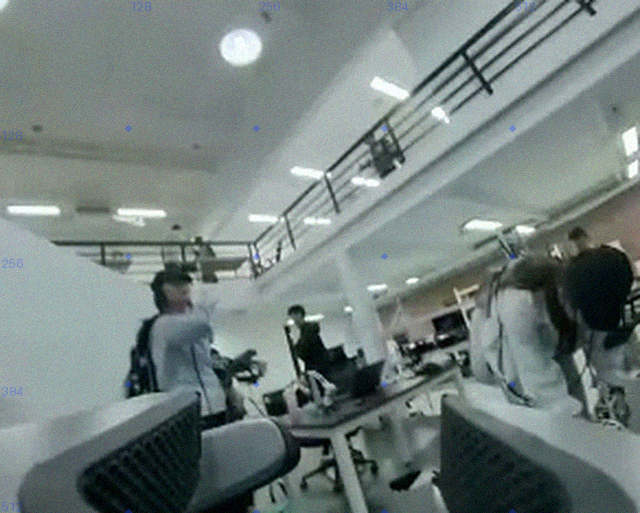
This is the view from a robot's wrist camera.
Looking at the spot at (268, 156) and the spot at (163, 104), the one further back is the spot at (268, 156).
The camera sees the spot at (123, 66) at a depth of 415 centimeters.
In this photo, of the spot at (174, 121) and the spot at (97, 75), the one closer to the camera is the spot at (97, 75).
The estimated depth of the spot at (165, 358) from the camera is 135 centimeters.
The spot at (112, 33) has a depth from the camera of 362 centimeters.
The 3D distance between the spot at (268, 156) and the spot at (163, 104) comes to 214 centimeters.
